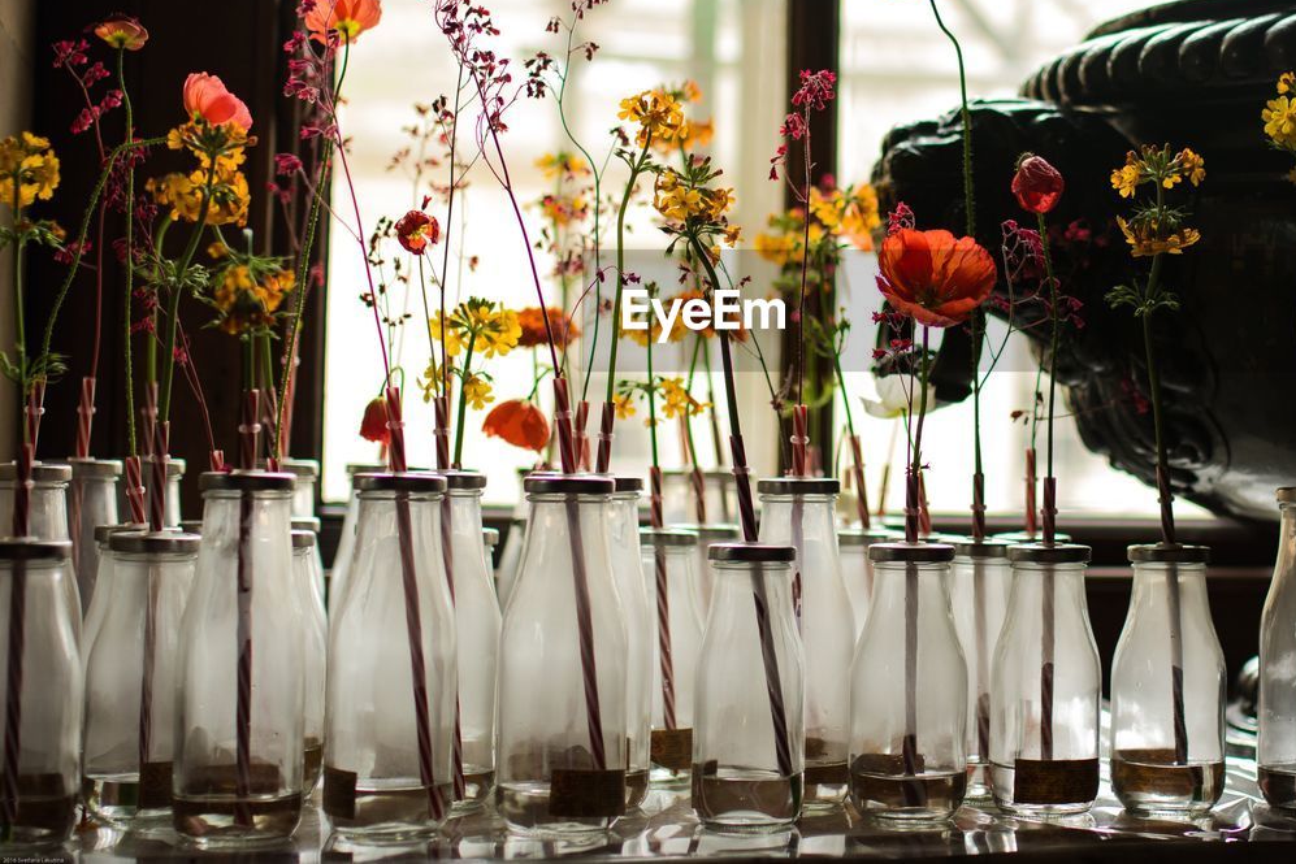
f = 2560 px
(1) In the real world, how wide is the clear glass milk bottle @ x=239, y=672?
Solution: 4.8 cm
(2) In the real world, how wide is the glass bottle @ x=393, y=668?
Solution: 4.9 cm
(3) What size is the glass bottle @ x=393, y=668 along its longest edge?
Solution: 14.5 cm
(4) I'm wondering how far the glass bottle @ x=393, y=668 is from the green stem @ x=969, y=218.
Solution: 32.5 cm
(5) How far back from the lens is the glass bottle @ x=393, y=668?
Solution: 101.2 cm
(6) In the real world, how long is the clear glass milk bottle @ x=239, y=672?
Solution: 14.5 cm
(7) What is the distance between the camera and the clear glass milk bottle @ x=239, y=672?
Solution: 98.9 cm
